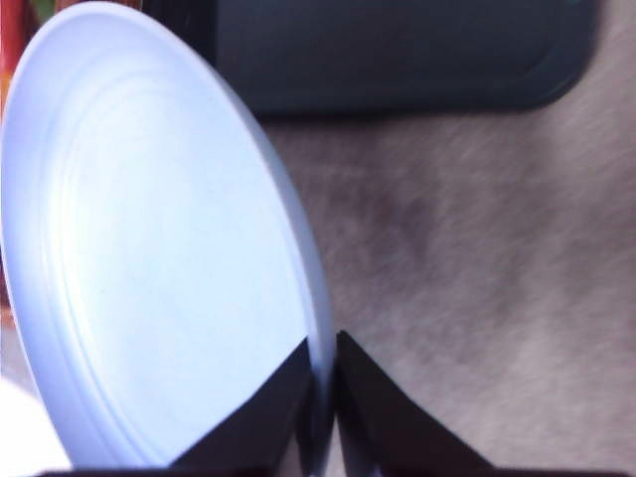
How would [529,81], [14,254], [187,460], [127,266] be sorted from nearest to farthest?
[187,460]
[529,81]
[127,266]
[14,254]

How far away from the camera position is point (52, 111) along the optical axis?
0.18 meters

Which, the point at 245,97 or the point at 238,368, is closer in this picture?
the point at 238,368

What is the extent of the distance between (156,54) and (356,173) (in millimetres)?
104

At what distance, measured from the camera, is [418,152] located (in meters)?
0.20

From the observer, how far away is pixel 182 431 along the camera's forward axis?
0.18 m

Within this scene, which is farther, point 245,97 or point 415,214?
point 245,97

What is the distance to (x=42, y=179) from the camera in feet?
0.68

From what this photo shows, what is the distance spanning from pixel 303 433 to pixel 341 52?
18.3 centimetres

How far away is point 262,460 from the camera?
66mm

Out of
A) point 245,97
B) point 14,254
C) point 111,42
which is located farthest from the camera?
point 245,97

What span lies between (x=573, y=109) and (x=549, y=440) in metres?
0.12

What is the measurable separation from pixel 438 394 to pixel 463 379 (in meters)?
0.01

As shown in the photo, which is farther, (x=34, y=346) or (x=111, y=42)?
(x=34, y=346)

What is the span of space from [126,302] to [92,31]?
11.0cm

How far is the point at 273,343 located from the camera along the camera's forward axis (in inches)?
5.32

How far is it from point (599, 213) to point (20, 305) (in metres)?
0.25

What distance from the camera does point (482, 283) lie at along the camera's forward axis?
0.584 ft

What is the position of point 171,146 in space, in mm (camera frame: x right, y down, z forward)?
(-52, -30, 151)

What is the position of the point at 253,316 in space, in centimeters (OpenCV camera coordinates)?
(-2.3, 2.5, 14.1)

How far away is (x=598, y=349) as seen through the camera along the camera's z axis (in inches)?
6.11

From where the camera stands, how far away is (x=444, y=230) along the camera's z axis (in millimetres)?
187

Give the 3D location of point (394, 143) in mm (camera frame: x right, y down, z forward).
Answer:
(30, -42, 202)
